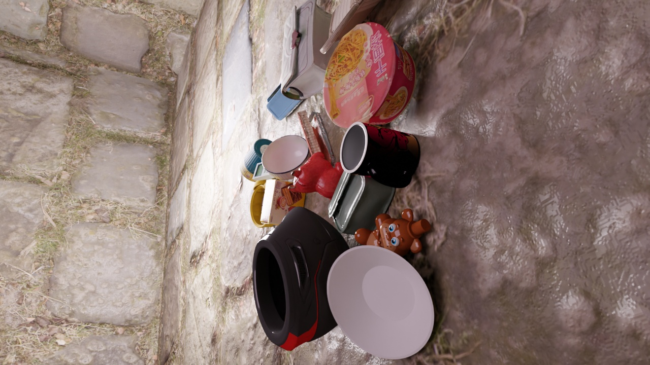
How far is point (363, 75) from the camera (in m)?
0.76
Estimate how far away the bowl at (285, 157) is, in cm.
110.3
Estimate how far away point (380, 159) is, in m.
0.69
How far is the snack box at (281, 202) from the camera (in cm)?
109.9
